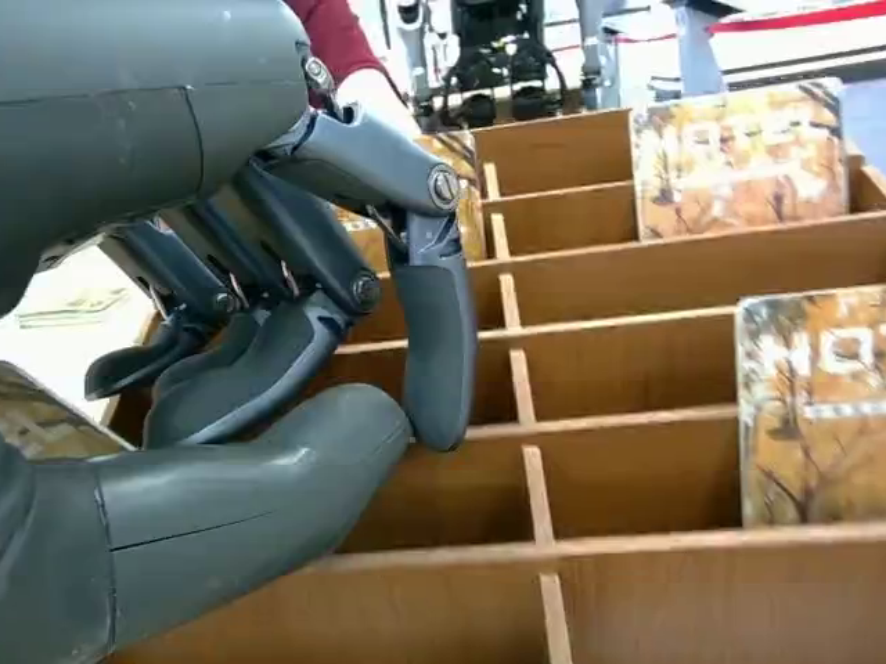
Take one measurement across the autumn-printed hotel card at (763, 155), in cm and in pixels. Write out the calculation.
Actual size ≈ 5.5 cm
Opposite edges: (635, 173), (845, 145)
Size in pixels = sqrt((845 - 635)^2 + (173 - 145)^2) = 212 px
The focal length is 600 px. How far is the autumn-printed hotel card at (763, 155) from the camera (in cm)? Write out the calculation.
Distance = focal length * actual size / size in pixels = 600 * 5.5 / 212 = 15.6 cm
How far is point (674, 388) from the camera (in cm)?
14.3
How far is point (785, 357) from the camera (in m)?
0.113
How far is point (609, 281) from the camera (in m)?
0.156
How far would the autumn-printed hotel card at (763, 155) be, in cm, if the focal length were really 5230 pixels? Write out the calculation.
Distance = focal length * actual size / size in pixels = 5230 * 5.5 / 212 = 135.7 cm
